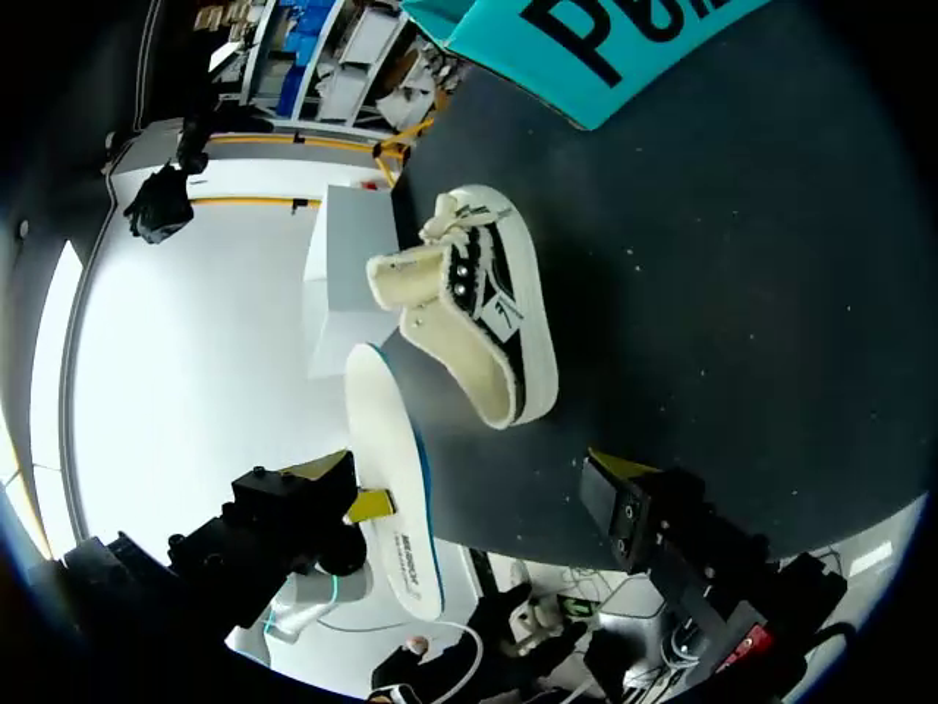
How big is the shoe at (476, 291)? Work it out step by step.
Actual size ≈ 18.2 cm
Endpoints: (421, 231), (557, 377)
Size in the image = √((557 − 421)² + (377 − 231)²) = 200 px
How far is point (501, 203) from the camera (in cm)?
28.7
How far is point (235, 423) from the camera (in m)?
1.17
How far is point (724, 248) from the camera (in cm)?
14.4
